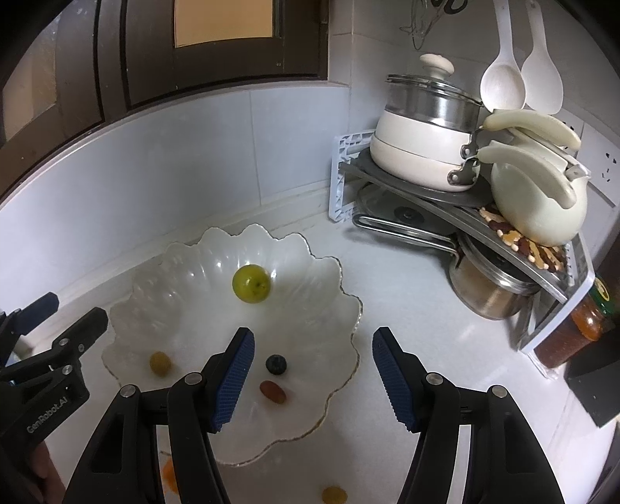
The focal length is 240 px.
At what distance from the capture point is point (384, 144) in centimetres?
29.6

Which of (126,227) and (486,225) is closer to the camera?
(486,225)

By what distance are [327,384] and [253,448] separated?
85 mm

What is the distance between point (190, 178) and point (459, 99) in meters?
0.38

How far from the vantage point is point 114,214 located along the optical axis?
0.26 meters

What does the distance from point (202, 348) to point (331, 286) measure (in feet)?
0.56

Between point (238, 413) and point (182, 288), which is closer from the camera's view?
point (238, 413)

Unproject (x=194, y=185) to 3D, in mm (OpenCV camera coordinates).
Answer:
(-170, -99, 315)

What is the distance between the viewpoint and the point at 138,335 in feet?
0.72

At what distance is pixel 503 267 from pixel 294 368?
0.28 meters

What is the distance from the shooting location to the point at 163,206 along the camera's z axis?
0.991 ft

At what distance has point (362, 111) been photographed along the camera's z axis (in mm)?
398

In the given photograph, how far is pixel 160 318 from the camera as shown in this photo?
0.847ft

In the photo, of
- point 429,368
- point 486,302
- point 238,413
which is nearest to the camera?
point 238,413

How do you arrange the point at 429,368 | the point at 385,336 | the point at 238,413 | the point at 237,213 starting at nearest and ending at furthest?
the point at 385,336 < the point at 238,413 < the point at 429,368 < the point at 237,213

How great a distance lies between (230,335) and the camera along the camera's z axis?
26.5cm

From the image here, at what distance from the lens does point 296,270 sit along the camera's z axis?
0.30 m

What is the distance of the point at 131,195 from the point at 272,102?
0.24 meters

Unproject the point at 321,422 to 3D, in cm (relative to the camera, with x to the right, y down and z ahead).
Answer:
(0.8, 12.2, 14.1)

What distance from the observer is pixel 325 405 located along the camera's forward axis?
0.16m

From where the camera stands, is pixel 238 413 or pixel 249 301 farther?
pixel 249 301

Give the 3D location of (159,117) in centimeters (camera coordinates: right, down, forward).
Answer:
(-19.3, -17.6, 22.8)

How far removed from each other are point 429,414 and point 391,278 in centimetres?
30.1
